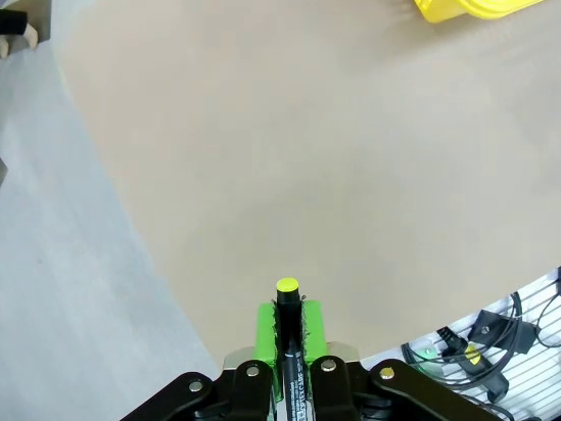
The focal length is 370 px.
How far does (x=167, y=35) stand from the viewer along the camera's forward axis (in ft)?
1.318

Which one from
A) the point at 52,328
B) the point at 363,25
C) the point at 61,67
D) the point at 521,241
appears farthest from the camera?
the point at 52,328

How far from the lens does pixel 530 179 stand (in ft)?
1.245

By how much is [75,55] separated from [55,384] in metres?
2.196

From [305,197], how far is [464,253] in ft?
0.686

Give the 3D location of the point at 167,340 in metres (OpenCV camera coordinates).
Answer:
(-0.520, 0.602, 1.579)

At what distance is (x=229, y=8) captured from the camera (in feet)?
1.262

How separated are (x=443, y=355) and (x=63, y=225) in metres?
1.597

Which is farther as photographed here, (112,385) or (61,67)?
(112,385)

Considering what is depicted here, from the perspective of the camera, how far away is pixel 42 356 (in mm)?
1760

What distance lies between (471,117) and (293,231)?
250 mm

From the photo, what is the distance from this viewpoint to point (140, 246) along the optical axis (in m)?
1.469

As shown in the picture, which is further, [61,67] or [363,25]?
[61,67]

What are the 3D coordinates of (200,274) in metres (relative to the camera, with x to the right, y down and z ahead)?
(-0.104, 0.083, 0.469)

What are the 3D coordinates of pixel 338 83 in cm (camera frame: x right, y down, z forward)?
(6.5, -14.0, 39.0)

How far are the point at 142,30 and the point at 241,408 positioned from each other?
0.451 meters

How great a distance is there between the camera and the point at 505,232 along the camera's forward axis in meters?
0.399

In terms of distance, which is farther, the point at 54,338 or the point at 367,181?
the point at 54,338

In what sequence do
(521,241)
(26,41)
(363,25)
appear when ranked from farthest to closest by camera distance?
(26,41) → (521,241) → (363,25)

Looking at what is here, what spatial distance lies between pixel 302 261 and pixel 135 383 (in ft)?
5.562

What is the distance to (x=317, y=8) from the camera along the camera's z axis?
372 mm

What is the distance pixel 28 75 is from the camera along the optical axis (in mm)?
1363

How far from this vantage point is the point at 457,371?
58.4 centimetres
